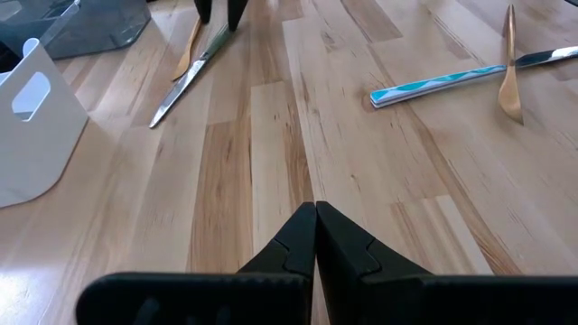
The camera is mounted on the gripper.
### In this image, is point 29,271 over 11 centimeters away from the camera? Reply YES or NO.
YES

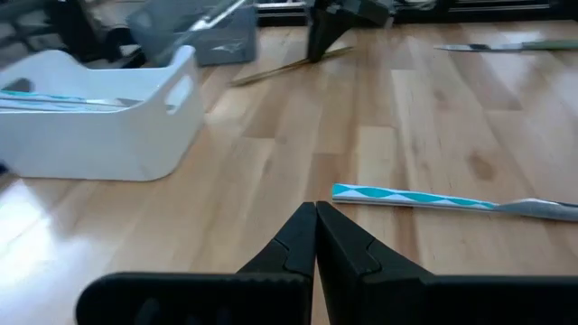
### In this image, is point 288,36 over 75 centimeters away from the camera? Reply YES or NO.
NO

